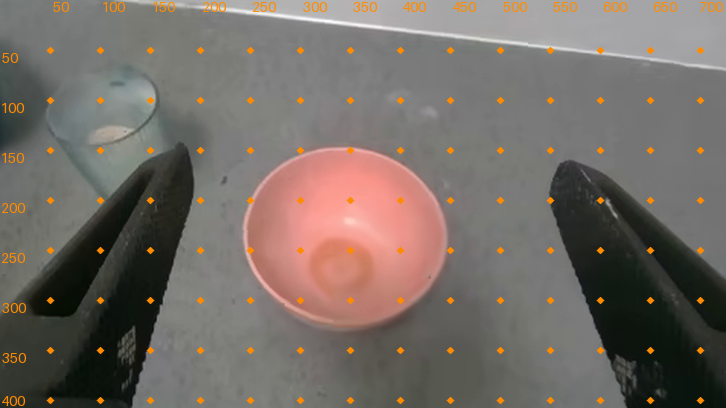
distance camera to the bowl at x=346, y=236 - 17.0 in
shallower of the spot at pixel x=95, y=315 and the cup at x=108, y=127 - the spot at pixel x=95, y=315
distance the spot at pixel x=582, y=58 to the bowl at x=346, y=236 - 15.0 in
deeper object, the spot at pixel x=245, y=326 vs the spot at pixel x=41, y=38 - the spot at pixel x=41, y=38
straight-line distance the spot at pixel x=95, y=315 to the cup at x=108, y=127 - 15.5 in
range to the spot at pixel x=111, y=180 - 14.9 in
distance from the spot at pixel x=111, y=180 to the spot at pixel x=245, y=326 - 6.2 in
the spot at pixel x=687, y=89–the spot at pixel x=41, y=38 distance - 29.8 in
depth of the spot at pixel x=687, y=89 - 23.0 in
